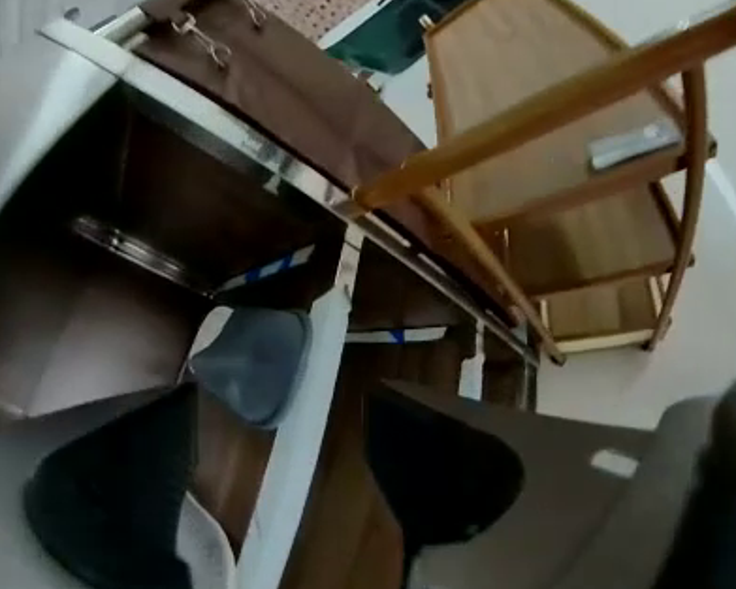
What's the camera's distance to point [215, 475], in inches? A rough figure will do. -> 11 in
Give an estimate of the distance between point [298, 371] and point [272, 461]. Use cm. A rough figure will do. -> 8 cm
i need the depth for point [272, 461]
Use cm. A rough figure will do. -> 21 cm
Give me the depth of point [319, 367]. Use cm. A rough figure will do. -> 22 cm
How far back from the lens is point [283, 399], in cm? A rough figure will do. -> 21 cm
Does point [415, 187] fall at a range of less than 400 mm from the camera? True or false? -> true
